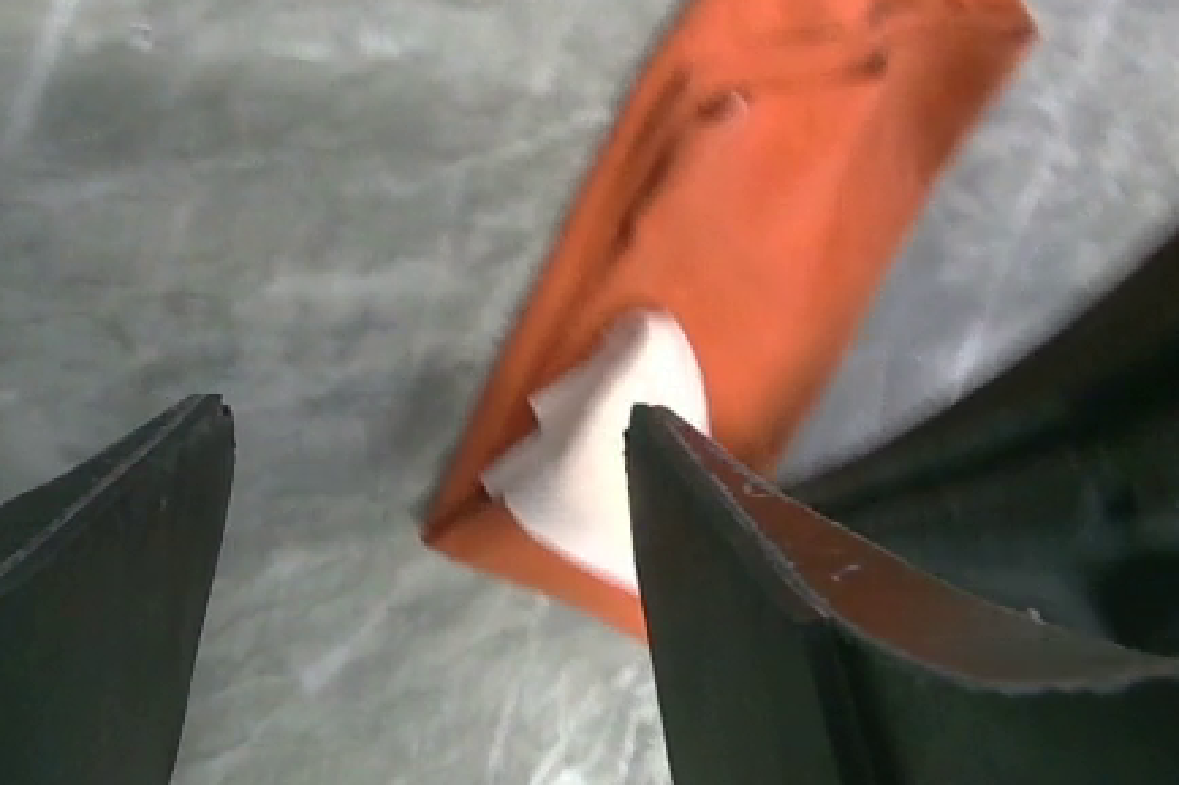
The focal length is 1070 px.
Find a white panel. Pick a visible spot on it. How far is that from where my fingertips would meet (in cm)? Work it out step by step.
Where the fingertips would meet: pixel (426, 424), depth ≈ 14.9 cm
White panel: pixel (604, 441), depth ≈ 20.0 cm
Ahead = object depth - fingertip depth = 20.0 - 14.9 = 5.1 cm
Right of the fingertips ≈ 3.1 cm
Down from the fingertips ≈ 0.9 cm
Total distance = sqrt(ahead^2 + right^2 + down^2) = sqrt(5.1^2 + 3.1^2 + 0.9^2) = 6.0 cm
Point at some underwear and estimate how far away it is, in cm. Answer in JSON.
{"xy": [772, 183], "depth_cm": 23.1}
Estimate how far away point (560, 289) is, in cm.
20.8
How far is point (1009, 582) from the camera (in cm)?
18.8
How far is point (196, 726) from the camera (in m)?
0.184
